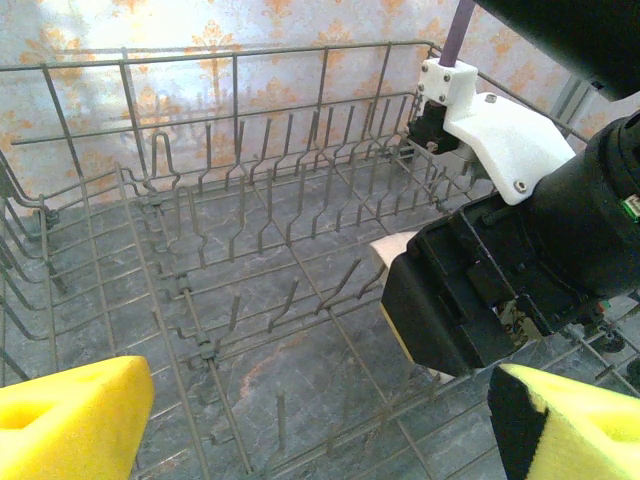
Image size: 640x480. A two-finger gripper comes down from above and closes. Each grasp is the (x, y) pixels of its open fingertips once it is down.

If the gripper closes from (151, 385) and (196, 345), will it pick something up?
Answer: Yes

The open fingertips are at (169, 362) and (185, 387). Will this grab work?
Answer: No

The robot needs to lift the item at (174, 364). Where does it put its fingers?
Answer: [[160, 381], [194, 368]]

